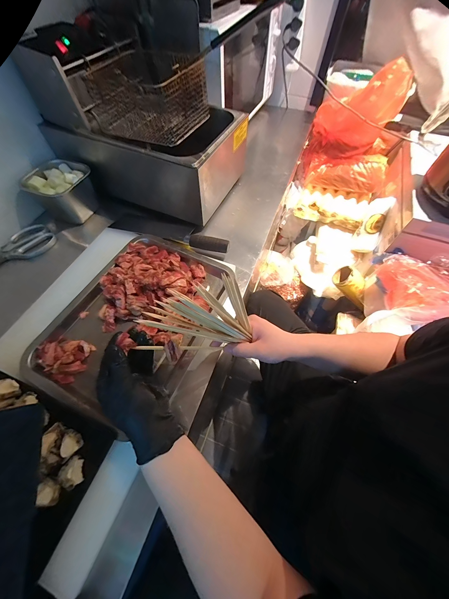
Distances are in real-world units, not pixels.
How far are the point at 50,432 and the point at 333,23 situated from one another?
1.26m

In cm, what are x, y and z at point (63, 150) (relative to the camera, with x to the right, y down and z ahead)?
(-40.6, -37.6, 56.4)

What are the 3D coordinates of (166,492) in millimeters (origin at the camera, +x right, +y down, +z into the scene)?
(-72, 241, 279)

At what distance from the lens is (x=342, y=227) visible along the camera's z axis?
93.3 cm

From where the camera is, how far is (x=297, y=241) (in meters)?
1.23

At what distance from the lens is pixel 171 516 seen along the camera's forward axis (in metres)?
0.27

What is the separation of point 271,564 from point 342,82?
122.6 cm

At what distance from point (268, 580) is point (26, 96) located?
0.94m

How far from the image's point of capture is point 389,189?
0.93 m

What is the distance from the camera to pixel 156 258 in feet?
1.60

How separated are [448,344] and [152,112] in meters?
0.61

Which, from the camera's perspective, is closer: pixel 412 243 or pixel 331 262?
pixel 412 243

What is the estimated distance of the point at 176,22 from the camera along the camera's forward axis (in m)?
0.48

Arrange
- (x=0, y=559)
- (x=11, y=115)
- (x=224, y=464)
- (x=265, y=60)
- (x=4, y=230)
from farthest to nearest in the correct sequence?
(x=224, y=464), (x=265, y=60), (x=4, y=230), (x=11, y=115), (x=0, y=559)

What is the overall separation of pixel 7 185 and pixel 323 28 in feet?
3.44

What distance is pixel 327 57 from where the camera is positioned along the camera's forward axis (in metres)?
0.79

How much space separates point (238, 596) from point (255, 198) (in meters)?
0.73

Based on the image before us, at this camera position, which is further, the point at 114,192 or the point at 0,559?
the point at 114,192

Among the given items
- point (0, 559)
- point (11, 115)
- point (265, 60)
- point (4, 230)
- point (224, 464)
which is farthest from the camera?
point (224, 464)

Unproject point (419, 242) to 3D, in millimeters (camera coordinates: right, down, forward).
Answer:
(569, -168, 654)

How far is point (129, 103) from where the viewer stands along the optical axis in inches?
17.52

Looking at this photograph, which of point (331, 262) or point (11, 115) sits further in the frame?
point (331, 262)

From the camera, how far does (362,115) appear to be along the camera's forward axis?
75.4cm
